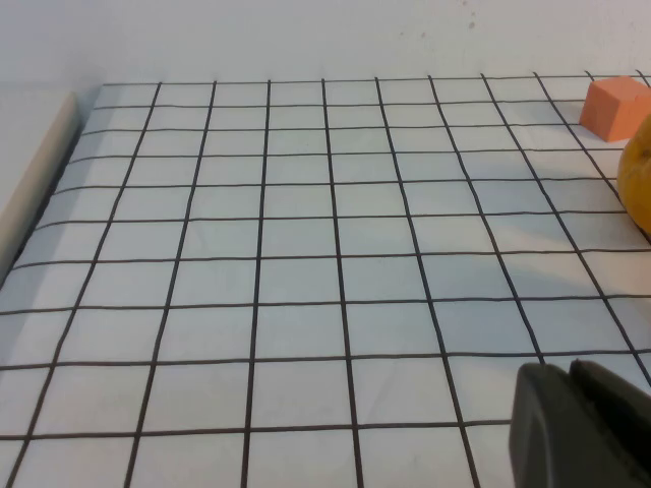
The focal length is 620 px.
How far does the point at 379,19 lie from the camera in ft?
1.791

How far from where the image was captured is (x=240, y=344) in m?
0.331

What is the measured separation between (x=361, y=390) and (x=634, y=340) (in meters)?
0.152

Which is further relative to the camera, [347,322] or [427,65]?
[427,65]

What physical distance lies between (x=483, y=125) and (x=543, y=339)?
0.240m

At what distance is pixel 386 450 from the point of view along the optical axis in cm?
28.4

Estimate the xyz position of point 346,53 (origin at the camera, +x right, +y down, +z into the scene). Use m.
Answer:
(0.017, -0.179, 0.563)

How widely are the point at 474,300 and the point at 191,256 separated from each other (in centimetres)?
17.4

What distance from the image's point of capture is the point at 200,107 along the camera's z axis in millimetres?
541

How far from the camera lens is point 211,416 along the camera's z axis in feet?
0.973

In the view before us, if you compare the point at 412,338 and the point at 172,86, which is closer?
the point at 412,338

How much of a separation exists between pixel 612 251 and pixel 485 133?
0.523 ft

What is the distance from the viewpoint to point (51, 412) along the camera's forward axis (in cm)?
29.7

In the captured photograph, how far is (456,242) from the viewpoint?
0.401 metres

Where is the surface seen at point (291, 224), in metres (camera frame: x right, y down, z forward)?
(-0.024, -0.017, 0.414)

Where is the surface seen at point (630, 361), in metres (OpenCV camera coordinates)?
(0.157, 0.058, 0.325)

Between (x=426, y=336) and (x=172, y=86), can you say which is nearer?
(x=426, y=336)

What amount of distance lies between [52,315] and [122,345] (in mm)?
49

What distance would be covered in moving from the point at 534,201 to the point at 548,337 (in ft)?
0.425

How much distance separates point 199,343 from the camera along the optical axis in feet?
1.088

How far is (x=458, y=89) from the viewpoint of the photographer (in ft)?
1.866
